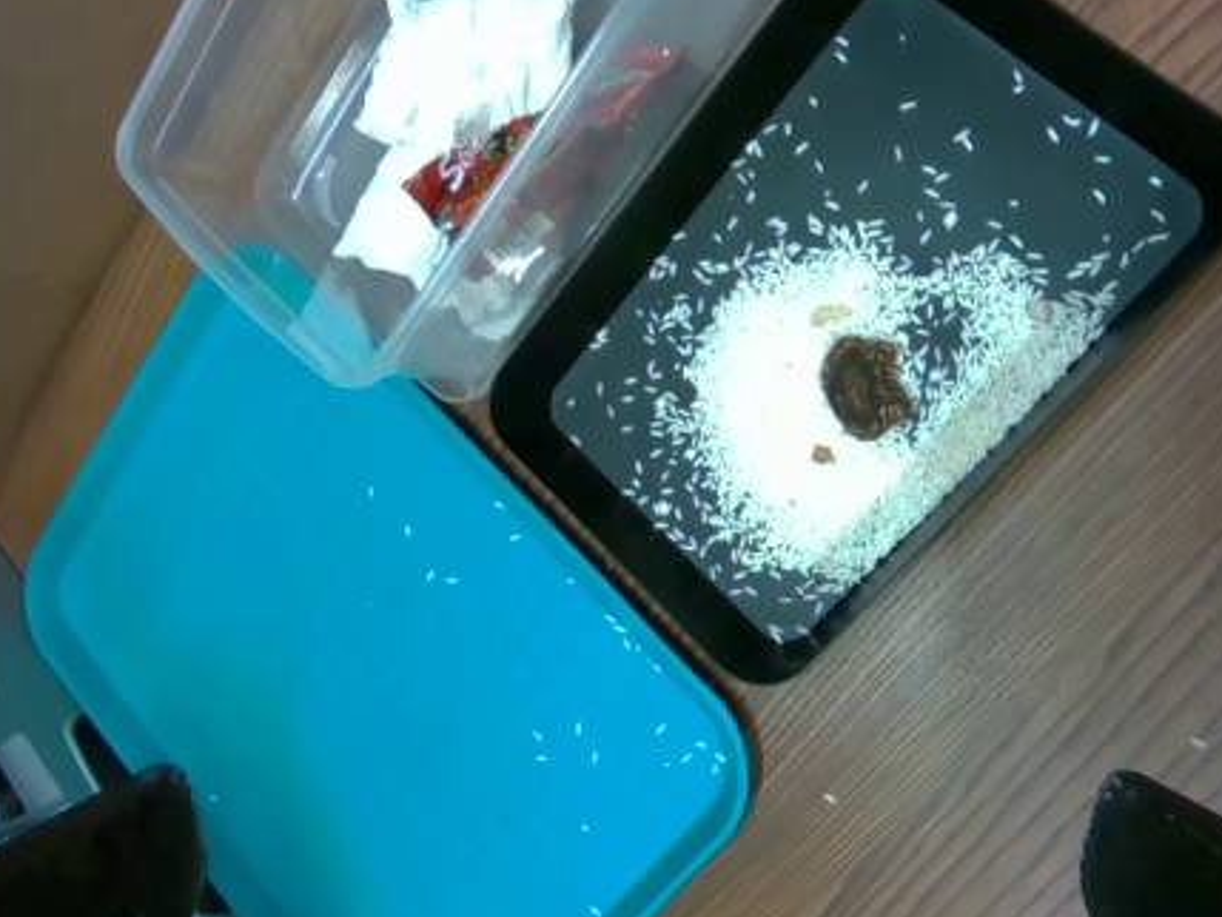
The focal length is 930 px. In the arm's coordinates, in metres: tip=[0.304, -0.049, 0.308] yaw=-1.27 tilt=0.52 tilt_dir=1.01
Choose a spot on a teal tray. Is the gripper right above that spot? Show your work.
Teal tray: pixel (334, 630)
Going straight down, the gripper lands at: (905, 538)
Gap right in the image ≈ -0.298 m
Gap up in the image ≈ -0.064 m
Image right, in the arm's axes = (cos(yaw), sin(yaw)) = (cos(-1.27), sin(-1.27)) = (0.296, -0.955)
Image up, in the arm's axes = (-sin(yaw), cos(yaw)) = (0.955, 0.296)
Move = gap right · image right + gap up · image up = -0.298 · (0.296, -0.955) + (-0.064) · (0.955, 0.296) = (-0.149, 0.266) m
Target = tip + move = (0.304, -0.049) + (-0.149, 0.266) = (0.155, 0.217) m
Length of the move = √((-0.149)² + 0.266²) = 0.305 m
Lined up (within 0.02 m)? 0.305 ≥ 0.02, so no
